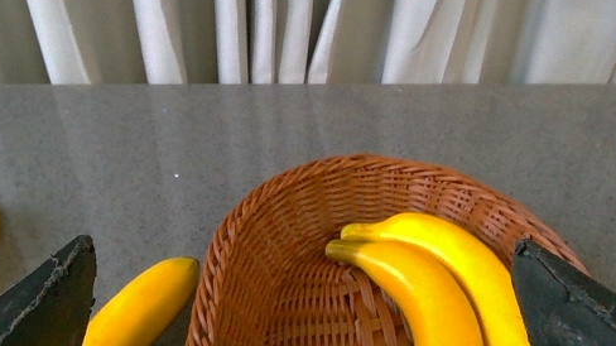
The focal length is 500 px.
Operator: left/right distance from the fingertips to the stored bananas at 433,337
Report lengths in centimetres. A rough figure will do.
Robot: right by 9
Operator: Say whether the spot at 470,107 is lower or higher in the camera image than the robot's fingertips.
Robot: Higher
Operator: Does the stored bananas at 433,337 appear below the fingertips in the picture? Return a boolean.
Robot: True
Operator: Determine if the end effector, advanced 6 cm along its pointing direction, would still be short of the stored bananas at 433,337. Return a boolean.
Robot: True
